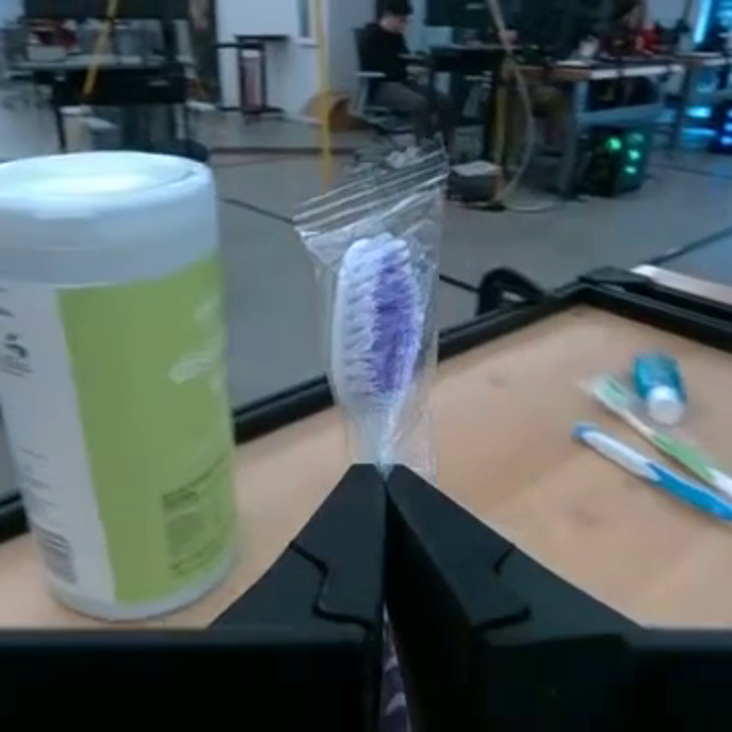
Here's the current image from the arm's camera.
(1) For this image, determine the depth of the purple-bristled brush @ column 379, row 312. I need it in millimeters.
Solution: Roughly 101 millimeters from the viewpoint.
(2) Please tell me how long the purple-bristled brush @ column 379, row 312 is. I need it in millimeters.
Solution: 36 millimeters or so.
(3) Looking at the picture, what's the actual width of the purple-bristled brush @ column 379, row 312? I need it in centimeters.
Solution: Close to 1.4 centimeters.
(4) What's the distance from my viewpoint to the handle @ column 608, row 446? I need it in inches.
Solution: It's about 18.0 inches away.
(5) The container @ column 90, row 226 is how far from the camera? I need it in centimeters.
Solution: The depth is 23.9 centimeters.
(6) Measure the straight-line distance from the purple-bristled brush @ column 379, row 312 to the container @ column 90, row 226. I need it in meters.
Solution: Around 0.171 meters.
